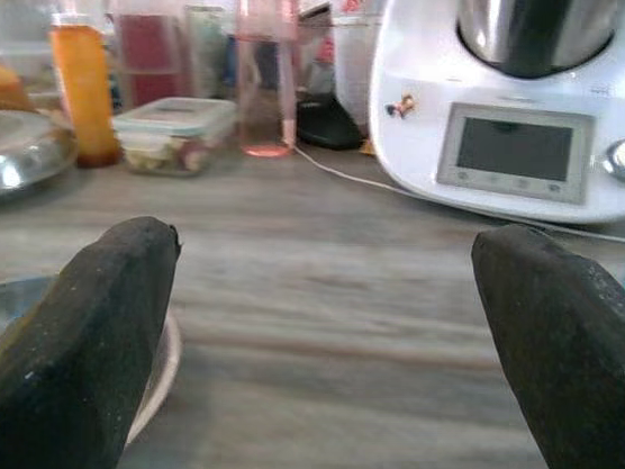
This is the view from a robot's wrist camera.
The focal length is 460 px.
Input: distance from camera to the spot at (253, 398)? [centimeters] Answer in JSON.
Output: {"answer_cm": 22.8}
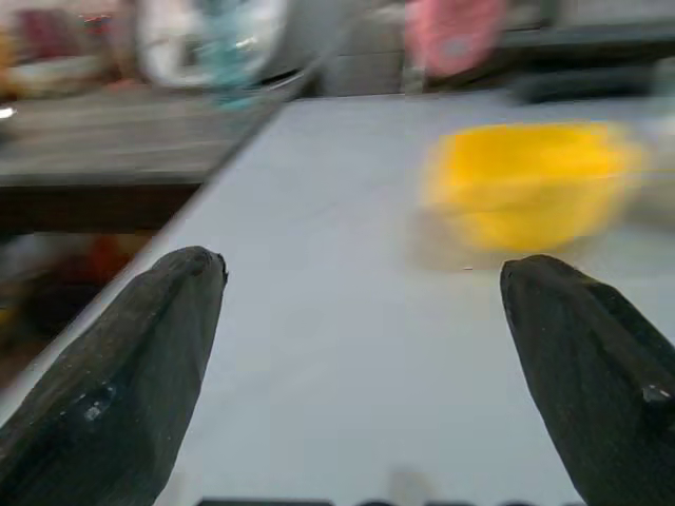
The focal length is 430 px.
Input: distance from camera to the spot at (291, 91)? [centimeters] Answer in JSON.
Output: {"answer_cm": 78.9}
